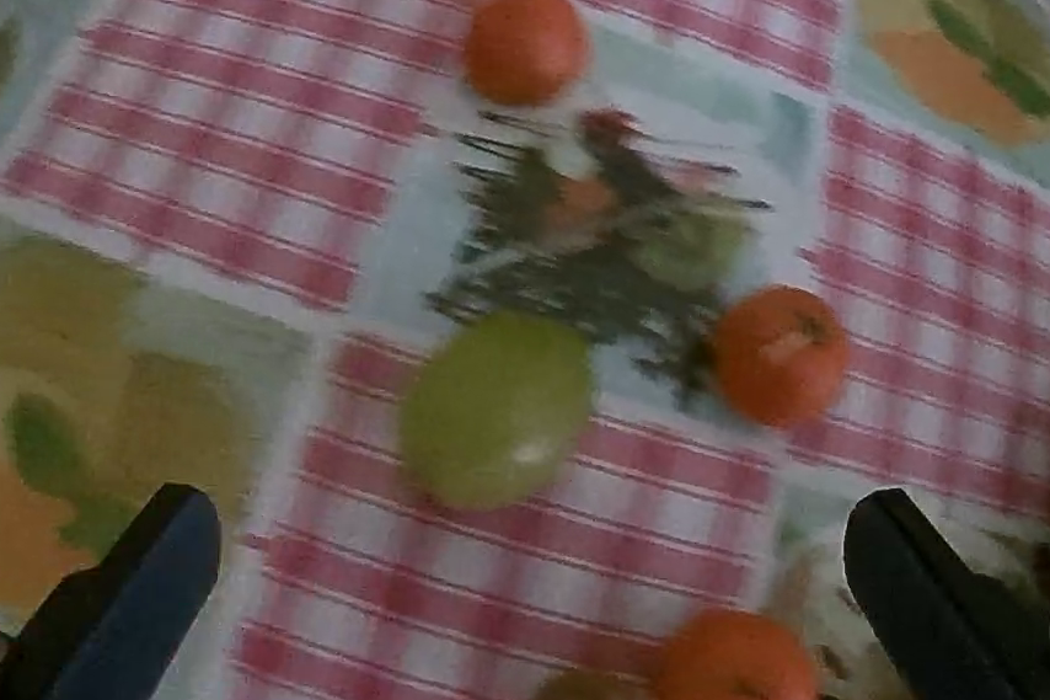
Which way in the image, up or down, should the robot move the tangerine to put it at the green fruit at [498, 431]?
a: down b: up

b

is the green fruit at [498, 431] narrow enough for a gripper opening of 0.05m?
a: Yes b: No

a

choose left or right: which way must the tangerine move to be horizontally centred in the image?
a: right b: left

b

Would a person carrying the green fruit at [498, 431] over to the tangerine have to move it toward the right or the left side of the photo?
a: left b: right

b

